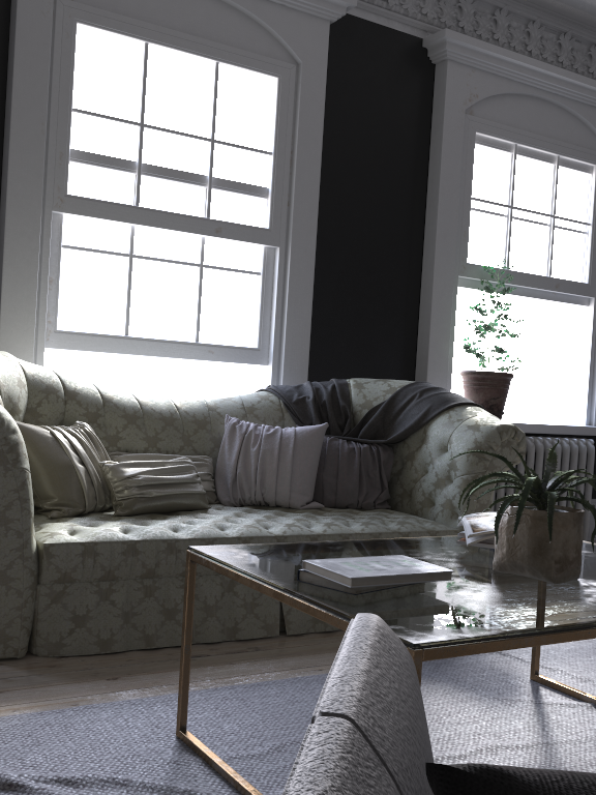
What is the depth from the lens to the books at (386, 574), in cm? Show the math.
Edge pixels: (311, 575), (446, 567)
Physical size across the view: about 33.5 cm
Size in pixels = sqrt((446 - 311)^2 + (575 - 567)^2) = 135 px
Focal length: about 920 px
Depth = focal length * physical size / size in pixels = 920 * 33.5 / 135 = 228.3 cm
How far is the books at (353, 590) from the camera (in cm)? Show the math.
Edge pixels: (298, 578), (421, 591)
Physical size across the view: about 31.4 cm
Size in pixels = sqrt((421 - 298)^2 + (591 - 578)^2) = 124 px
Depth = focal length * physical size / size in pixels = 920 * 31.4 / 124 = 233.0 cm
